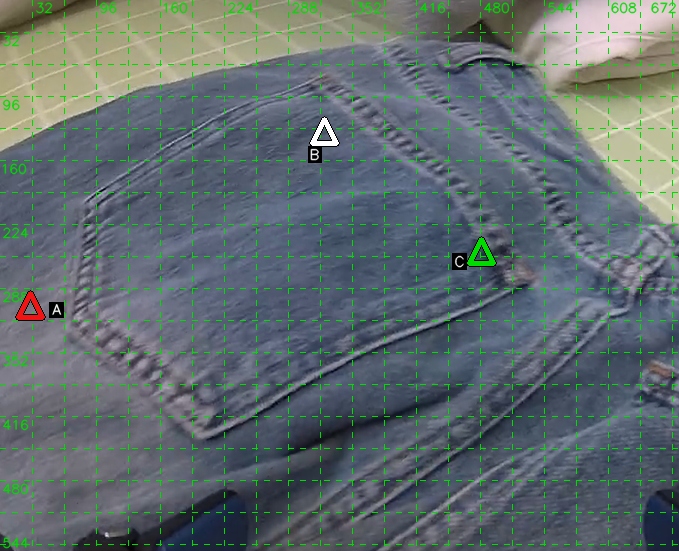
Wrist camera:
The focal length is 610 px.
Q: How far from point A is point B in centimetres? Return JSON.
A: {"value_cm": 12.6}
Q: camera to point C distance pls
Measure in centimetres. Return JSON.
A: {"value_cm": 19.9}
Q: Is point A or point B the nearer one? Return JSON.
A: {"value": "point A"}
